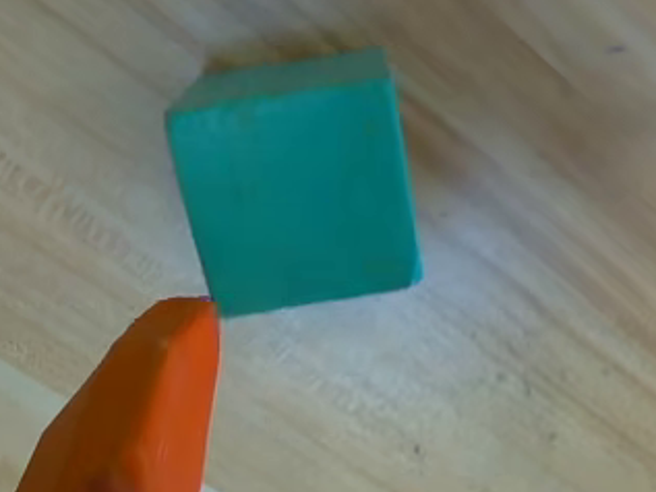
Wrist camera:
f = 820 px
What's the distance from my viewpoint to pixel (613, 75) in cm?
Answer:
It's about 17.8 centimeters away.
For this image, determine the depth of the green cube at (296, 182). Measure in cm.
Answer:
14.8 centimeters or so.
Find the distance between pixel (359, 211) and the camera. Measure in cm.
Answer:
Estimated at 14.9 centimeters.
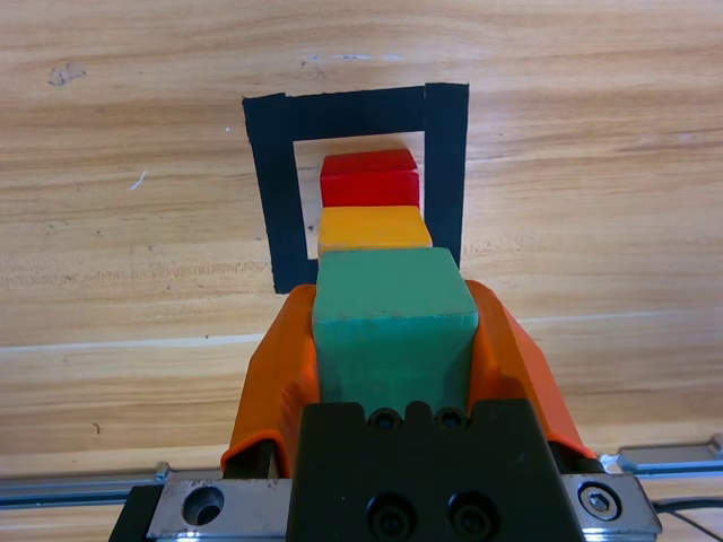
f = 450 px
What's the distance from my viewpoint to the yellow cube at (373, 229) in cm?
Answer:
It's about 15.6 centimeters away.
For this image, determine the depth of pixel (539, 254). Measure in cm.
Answer:
23.9 centimeters or so.
Find the distance between the red cube at (368, 180) and the camera. Measure in cm.
Answer:
Estimated at 17.7 centimeters.
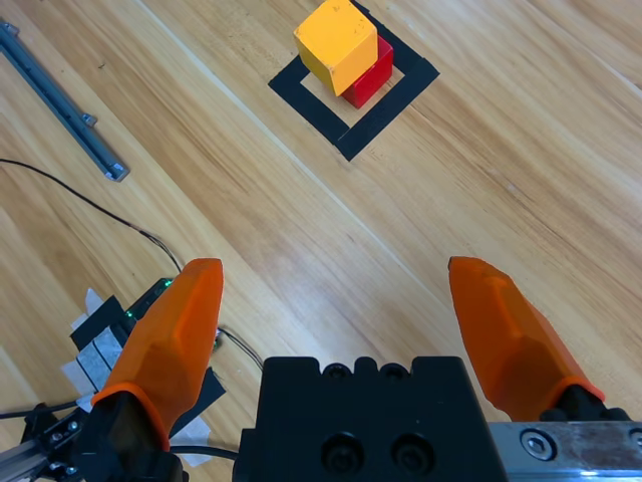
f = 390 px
What's the distance from my viewpoint to the metal rail at (59, 99) in cm?
Answer:
It's about 36.0 centimeters away.
For this image, determine the depth of pixel (446, 226). Measure in cm.
Answer:
30.6 centimeters or so.
Find the distance between pixel (54, 117) and the camera. Measure in cm.
Answer:
Estimated at 37.4 centimeters.
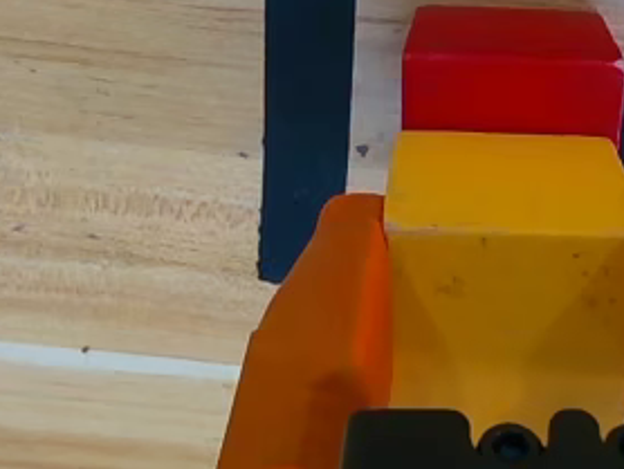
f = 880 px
What's the distance from my viewpoint to the small red cube at (510, 70) in cm?
Answer:
It's about 14.8 centimeters away.
For this image, determine the depth of the small plain yellow cube at (506, 263). Measure in cm.
Answer:
12.8 centimeters or so.
Find the distance between pixel (12, 63) and the camera. Measure in cm.
Answer:
Estimated at 21.3 centimeters.
